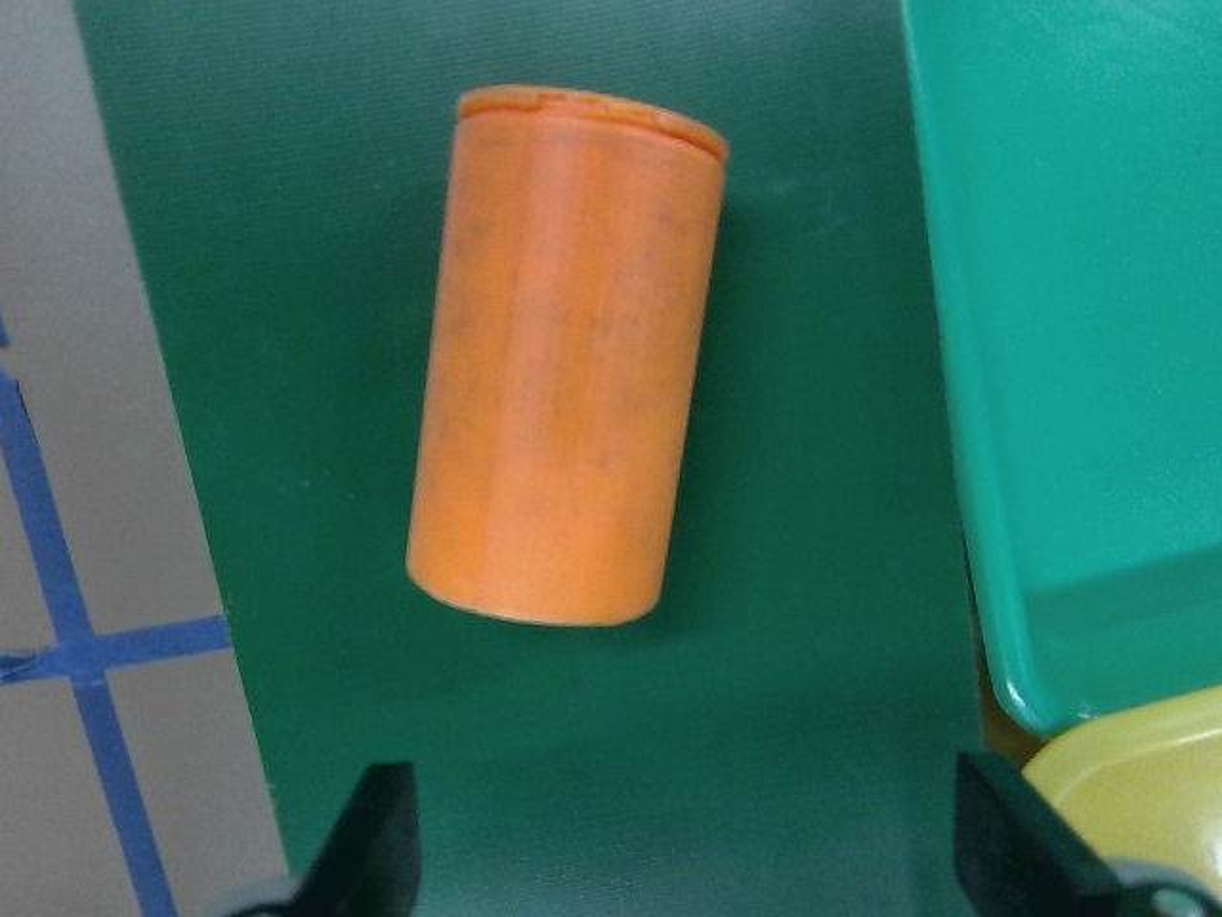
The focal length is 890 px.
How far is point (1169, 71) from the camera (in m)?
0.23
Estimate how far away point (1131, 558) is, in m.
0.26
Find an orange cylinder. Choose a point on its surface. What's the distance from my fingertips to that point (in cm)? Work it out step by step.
Where the fingertips would meet: at (680, 778), depth ≈ 16.0 cm
Orange cylinder: at (583, 205), depth ≈ 13.2 cm
Ahead = object depth - fingertip depth = 13.2 - 16.0 = -2.8 cm
Right of the fingertips ≈ -1.6 cm
Down from the fingertips ≈ -9.5 cm
Distance = √(ahead² + right² + down²) = √((-2.8)² + (-1.6)² + (-9.5)²) = 10.0 cm
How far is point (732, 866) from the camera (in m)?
0.19
